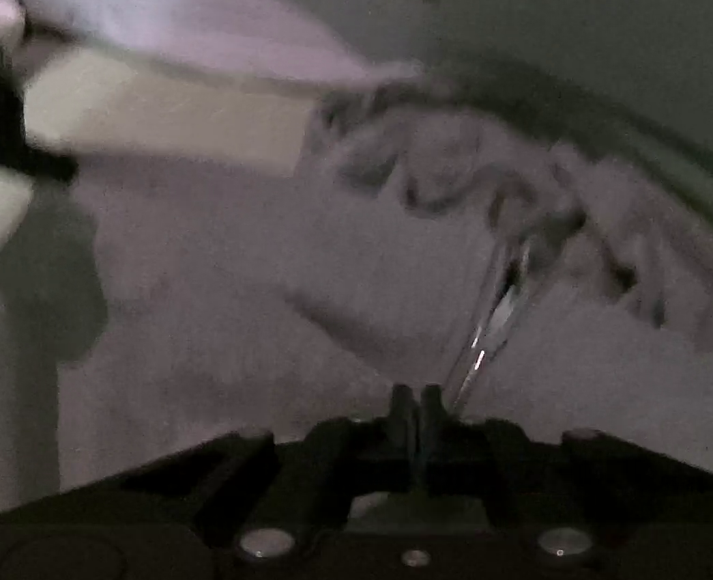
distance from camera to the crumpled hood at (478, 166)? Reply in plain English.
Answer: Looks like 25.3 cm.
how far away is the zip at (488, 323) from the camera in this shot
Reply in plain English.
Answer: Its depth is about 17.3 cm.
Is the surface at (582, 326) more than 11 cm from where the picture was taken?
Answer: Yep
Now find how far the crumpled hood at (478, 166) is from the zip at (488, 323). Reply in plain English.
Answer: Around 11.2 cm.
